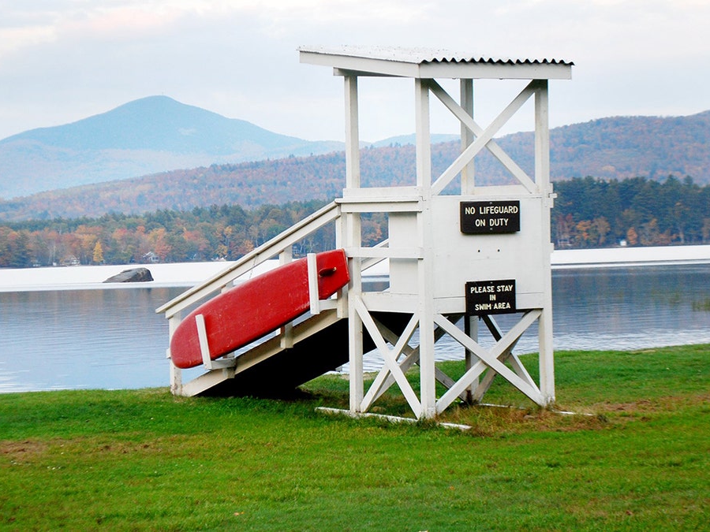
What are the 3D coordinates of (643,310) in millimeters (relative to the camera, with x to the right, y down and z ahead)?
(11763, 1804, 46160)

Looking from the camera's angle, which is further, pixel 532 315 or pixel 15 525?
pixel 532 315

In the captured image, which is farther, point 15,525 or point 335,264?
point 335,264

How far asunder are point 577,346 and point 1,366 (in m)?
17.1

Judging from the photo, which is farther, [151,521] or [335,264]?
[335,264]

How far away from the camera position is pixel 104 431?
15.0 metres

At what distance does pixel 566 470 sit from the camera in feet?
37.6

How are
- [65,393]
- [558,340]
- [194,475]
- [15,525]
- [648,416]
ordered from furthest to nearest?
1. [558,340]
2. [65,393]
3. [648,416]
4. [194,475]
5. [15,525]

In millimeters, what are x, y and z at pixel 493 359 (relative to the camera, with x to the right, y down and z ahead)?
(1886, 1280, 15339)

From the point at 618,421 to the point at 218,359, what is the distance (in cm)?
632

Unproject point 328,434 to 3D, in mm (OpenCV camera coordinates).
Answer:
(-342, 2182, 14458)

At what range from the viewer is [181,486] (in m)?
11.5

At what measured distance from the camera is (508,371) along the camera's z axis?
1533cm

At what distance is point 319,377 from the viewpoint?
22474 millimetres

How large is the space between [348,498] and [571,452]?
2.95m

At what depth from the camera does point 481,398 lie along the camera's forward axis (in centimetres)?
1699

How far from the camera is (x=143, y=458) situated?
13127 mm

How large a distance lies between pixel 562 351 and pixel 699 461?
49.9 feet

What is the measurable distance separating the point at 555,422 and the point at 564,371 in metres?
6.40

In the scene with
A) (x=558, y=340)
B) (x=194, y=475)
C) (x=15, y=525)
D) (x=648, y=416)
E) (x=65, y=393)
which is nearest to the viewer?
(x=15, y=525)

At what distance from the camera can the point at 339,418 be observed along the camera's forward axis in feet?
51.9

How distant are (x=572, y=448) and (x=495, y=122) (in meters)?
4.89

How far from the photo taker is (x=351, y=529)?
9.57m
